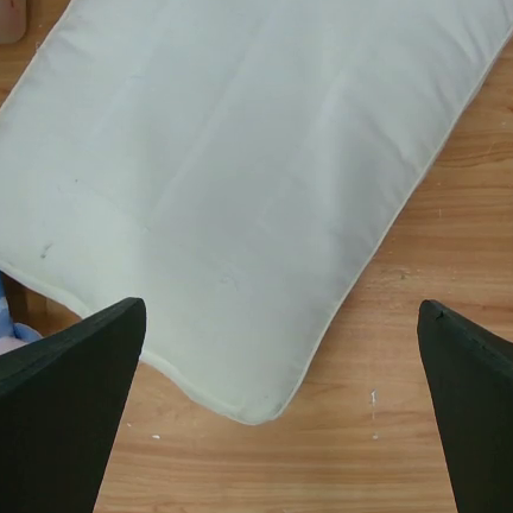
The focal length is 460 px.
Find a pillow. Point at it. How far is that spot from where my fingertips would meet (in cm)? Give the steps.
Where the fingertips would meet: pixel (279, 313), depth ≈ 14.9 cm
Pillow: pixel (211, 143), depth ≈ 31.5 cm
Ahead = object depth − fingertip depth = 31.5 − 14.9 = 16.6 cm
Right of the fingertips ≈ -5.3 cm
Down from the fingertips ≈ -9.4 cm
Distance = √(ahead² + right² + down²) = √(16.6² + (-5.3)² + (-9.4)²) = 19.8 cm
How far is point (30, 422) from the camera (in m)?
0.088
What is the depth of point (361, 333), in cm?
38.6
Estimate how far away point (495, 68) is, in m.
0.378
